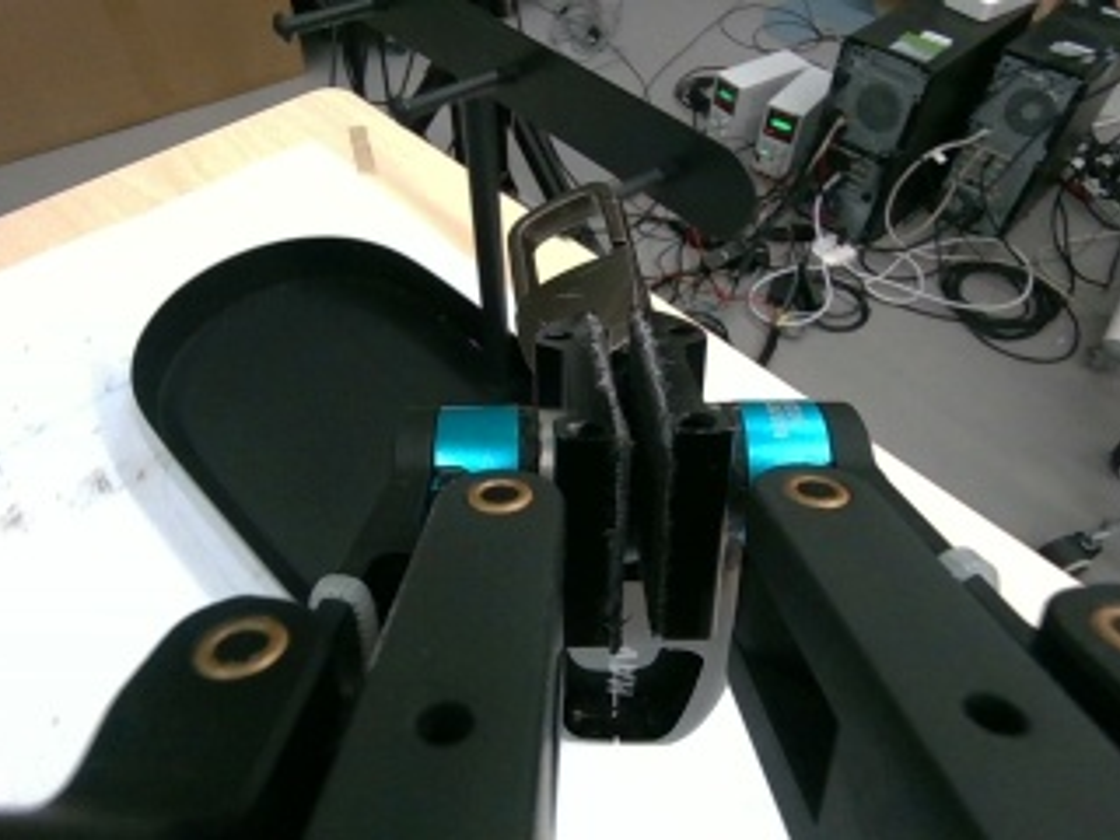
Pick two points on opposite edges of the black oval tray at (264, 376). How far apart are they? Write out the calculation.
Real span ≈ 15.3 cm
Edge pixels: (196, 482), (438, 280)
Span in the image = √((438 − 196)² + (482 − 280)²) = 315 px
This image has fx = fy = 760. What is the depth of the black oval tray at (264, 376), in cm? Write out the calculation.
Depth = focal length × real span ÷ span in the image = 760 × 15.3 ÷ 315 = 36.9 cm
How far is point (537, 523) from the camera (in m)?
0.073
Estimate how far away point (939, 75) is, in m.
1.224
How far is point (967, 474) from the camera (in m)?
1.171
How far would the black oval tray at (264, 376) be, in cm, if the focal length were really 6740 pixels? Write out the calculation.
Depth = focal length × real span ÷ span in the image = 6740 × 15.3 ÷ 315 = 327.4 cm
